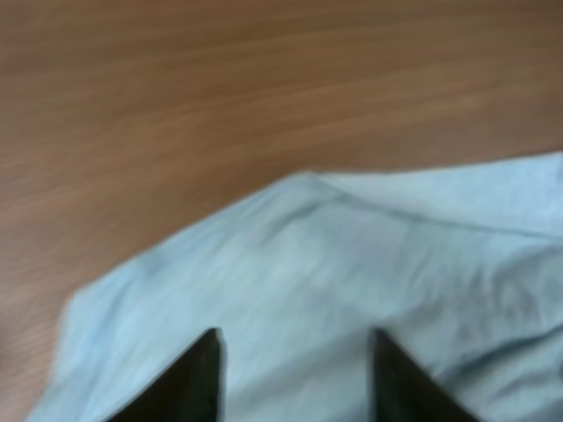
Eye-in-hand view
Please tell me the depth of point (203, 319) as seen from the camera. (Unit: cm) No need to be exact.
20 centimetres
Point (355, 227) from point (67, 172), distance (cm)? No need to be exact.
16 centimetres
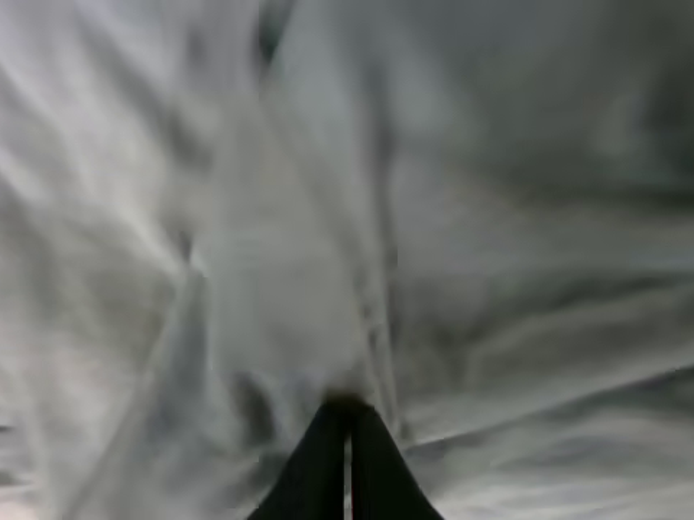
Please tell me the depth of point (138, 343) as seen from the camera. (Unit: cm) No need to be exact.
11 centimetres
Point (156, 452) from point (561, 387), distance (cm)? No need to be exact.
10 centimetres
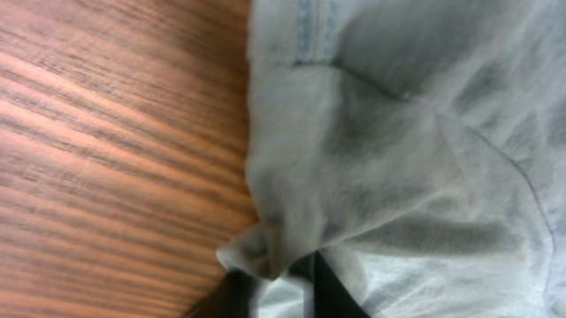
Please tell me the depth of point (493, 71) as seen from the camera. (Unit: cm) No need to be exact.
7 centimetres
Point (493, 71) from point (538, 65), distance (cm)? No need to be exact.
1 centimetre
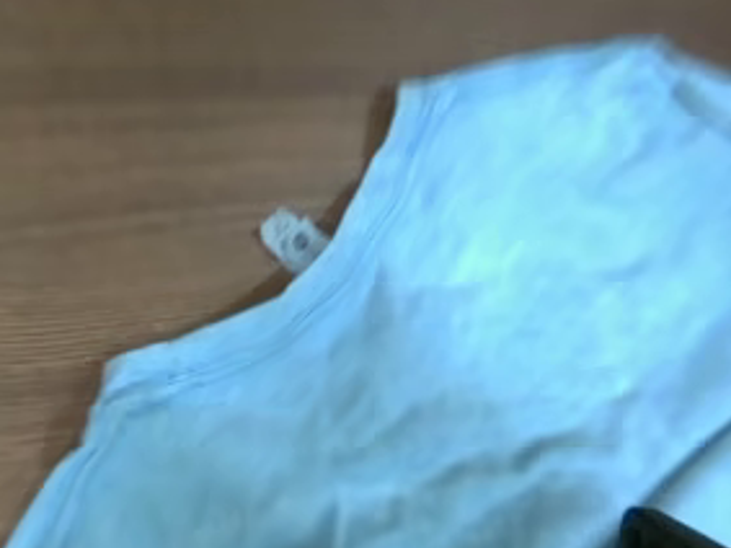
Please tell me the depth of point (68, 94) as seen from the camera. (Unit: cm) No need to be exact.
28 centimetres
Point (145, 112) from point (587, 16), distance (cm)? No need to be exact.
22 centimetres
